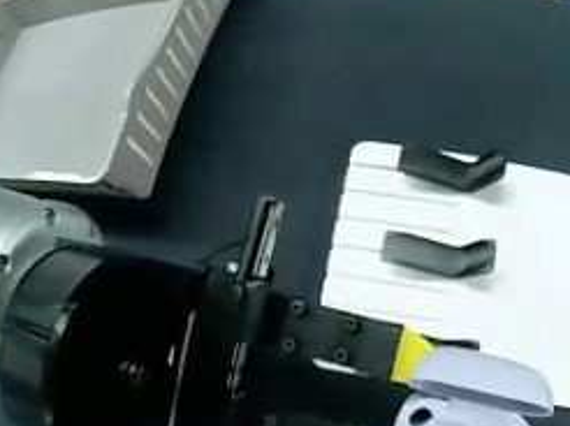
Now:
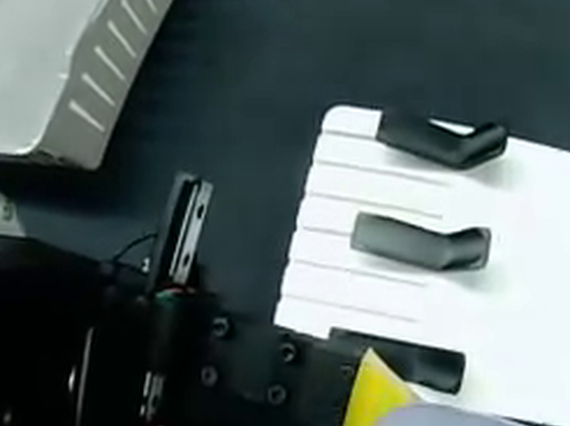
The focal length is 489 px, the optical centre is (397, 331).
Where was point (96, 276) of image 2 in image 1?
[195, 273]
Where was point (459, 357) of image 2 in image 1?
[475, 344]
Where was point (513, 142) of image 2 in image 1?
[511, 167]
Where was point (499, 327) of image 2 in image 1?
[508, 319]
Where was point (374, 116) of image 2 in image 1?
[394, 150]
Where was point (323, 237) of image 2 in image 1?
[356, 252]
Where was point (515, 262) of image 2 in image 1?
[517, 267]
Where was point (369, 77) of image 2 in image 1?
[386, 114]
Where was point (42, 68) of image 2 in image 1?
[92, 106]
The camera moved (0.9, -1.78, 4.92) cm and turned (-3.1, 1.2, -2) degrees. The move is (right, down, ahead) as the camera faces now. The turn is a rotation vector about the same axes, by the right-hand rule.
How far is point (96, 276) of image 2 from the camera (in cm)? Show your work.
Same point in image 1: (195, 273)
Lens distortion: too large to triangulate
Depth by eye ≈ 12.8 cm
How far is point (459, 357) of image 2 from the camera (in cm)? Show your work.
Same point in image 1: (475, 344)
Lens distortion: small
With the camera's turn undone = (475, 344) rotated by (3.1, -1.2, 2) degrees = (464, 320)
Disparity in y = 320 - 357 = -37 px
Pixels from centre = 320 - 331 = -11 px
Depth = (focal length * move down - pixels from centre * move ahead) / disparity = (489 * (-1.78) - (-11) * 4.92) / (-37) = (-870.42 - (-54.12)) / (-37) = -816.3 / (-37) = 22.1 cm
